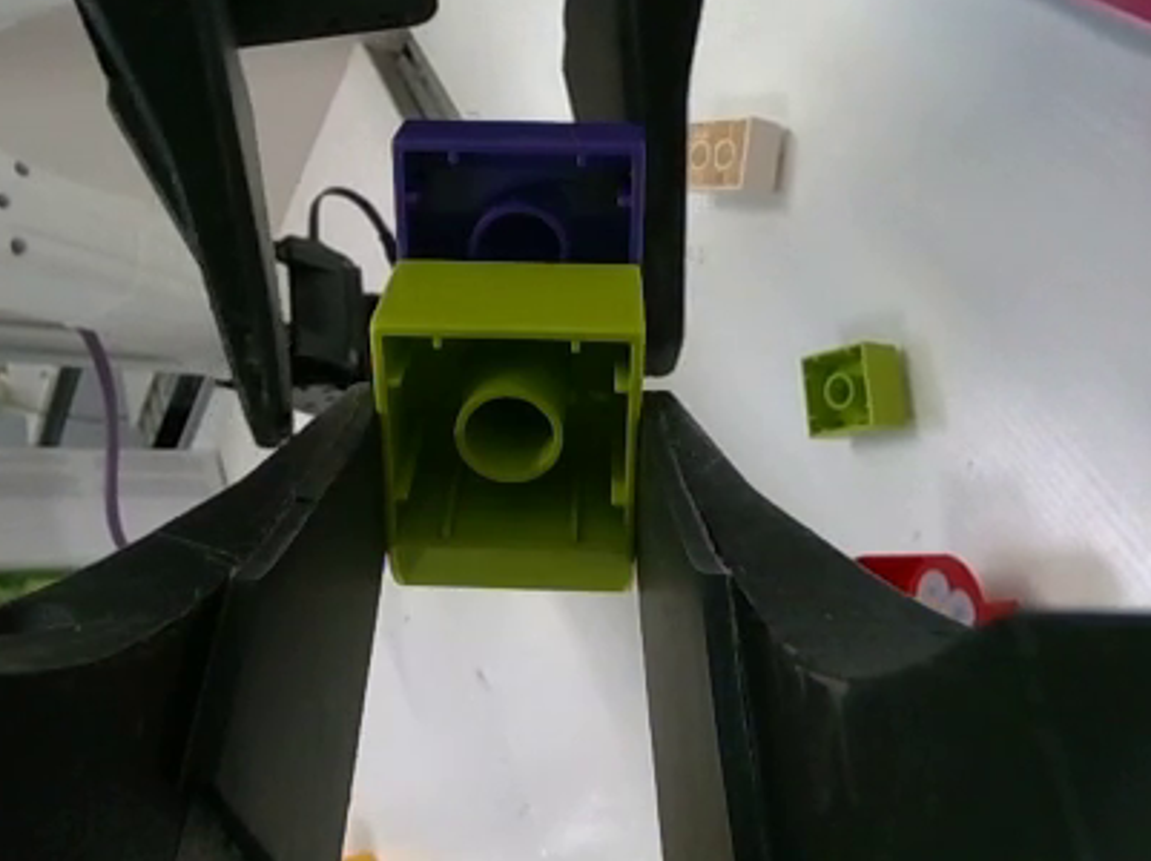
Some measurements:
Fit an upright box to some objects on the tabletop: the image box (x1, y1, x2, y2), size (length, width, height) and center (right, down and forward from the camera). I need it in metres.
1. small green toy block: [801, 342, 913, 436]; [0.033, 0.032, 0.021]; [0.107, -0.015, 0.430] m

